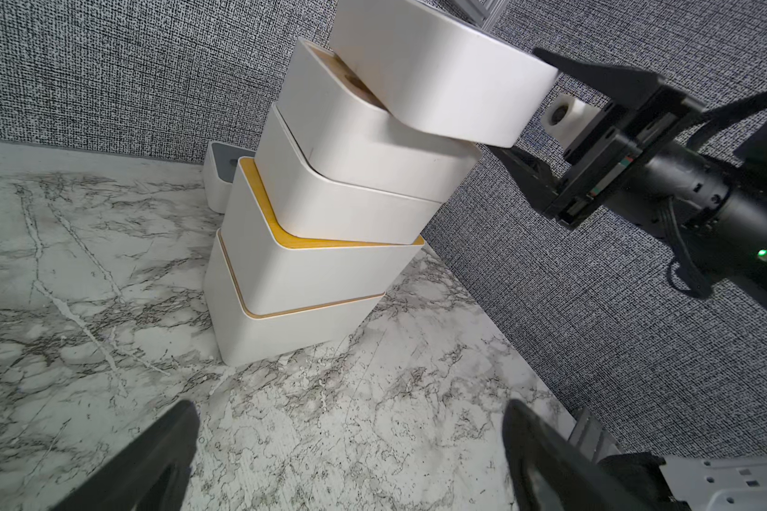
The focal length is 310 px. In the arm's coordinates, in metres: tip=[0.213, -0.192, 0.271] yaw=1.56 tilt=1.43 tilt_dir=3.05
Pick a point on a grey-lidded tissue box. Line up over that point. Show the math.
Grey-lidded tissue box: pixel (433, 66)
Where the gripper would land: below the picture
Gap right in the picture ≈ 0.014 m
Gap up in the picture ≈ 0.151 m
Picture right, in the arm's axes = (cos(yaw), sin(yaw)) = (cos(1.56), sin(1.56)) = (0.011, 1.000)
Picture up, in the arm's axes = (-sin(yaw), cos(yaw)) = (-1.000, 0.011)
Move = gap right × picture right + gap up × picture up = 0.014 × (0.011, 1.000) + 0.151 × (-1.000, 0.011) = (-0.151, 0.016) m
New position = tip + move = (0.213, -0.192) + (-0.151, 0.016) = (0.062, -0.176) m
Length of the move = √((-0.151)² + 0.016²) = 0.152 m
Lined up before the move (within 0.02 m)? 0.152 ≥ 0.02, so no
